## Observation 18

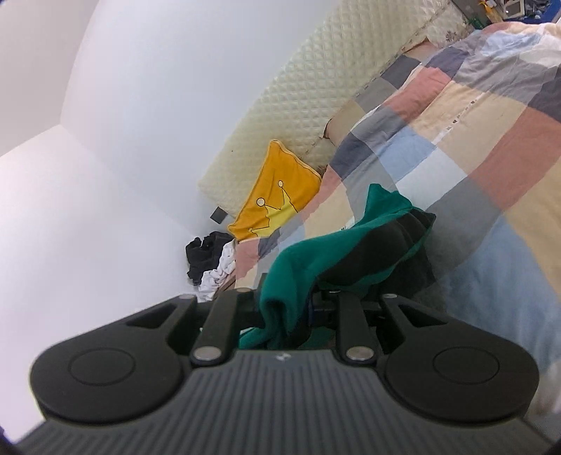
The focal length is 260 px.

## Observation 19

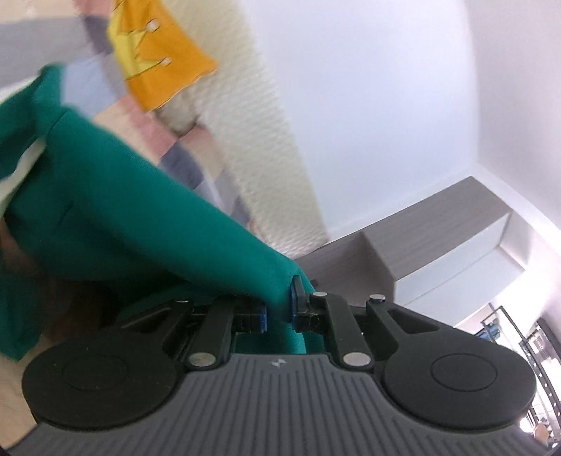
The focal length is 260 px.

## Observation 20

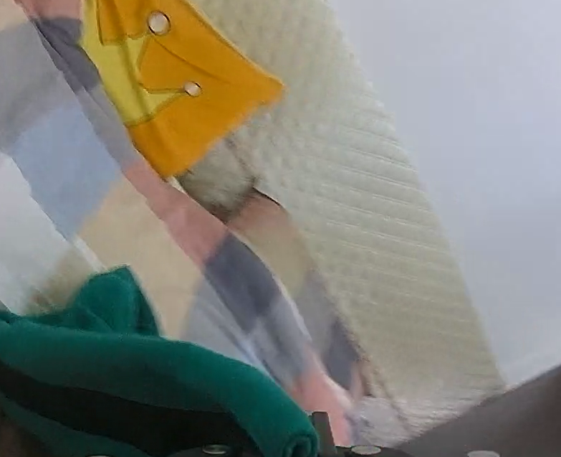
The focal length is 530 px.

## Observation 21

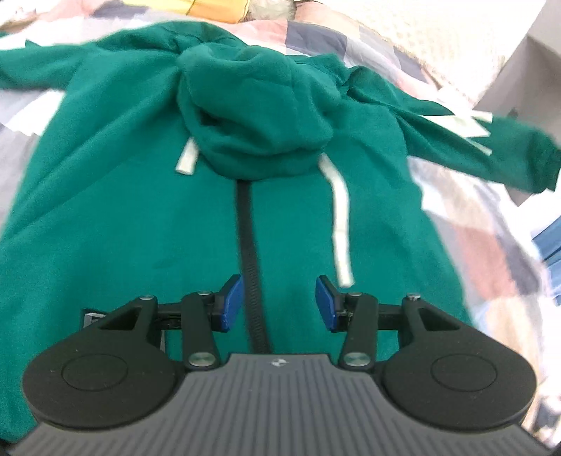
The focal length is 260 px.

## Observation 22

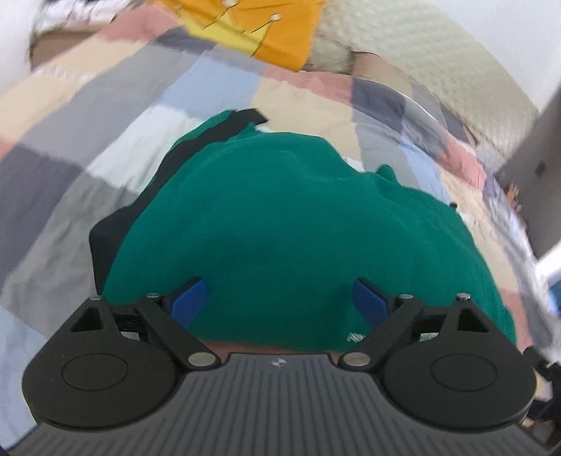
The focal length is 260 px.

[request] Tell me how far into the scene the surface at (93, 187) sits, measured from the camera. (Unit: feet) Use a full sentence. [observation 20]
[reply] The surface at (93, 187) is at a depth of 2.7 feet.
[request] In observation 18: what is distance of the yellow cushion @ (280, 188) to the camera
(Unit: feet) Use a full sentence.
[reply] The depth of the yellow cushion @ (280, 188) is 4.2 feet.
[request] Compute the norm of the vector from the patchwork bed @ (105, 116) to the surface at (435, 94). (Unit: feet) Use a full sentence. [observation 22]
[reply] The patchwork bed @ (105, 116) and the surface at (435, 94) sit about 3.7 feet from each other.
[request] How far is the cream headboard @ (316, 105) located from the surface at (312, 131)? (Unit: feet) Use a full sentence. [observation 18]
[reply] The actual distance between the cream headboard @ (316, 105) and the surface at (312, 131) is close to 0.4 feet.
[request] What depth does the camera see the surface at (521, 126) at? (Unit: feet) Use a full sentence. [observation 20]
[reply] Looking through the camera, the surface at (521, 126) is about 4.7 feet away.
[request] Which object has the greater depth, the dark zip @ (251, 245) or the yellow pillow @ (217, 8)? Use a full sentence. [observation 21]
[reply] Ranking the dark zip @ (251, 245) and the yellow pillow @ (217, 8) by depth, the farther comes out as the yellow pillow.
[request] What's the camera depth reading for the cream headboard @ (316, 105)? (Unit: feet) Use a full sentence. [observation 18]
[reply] The distance from the camera to the cream headboard @ (316, 105) comes out to 3.9 feet.
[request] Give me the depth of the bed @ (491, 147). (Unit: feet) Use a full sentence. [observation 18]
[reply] The range from the camera to the bed @ (491, 147) is 1.3 feet.
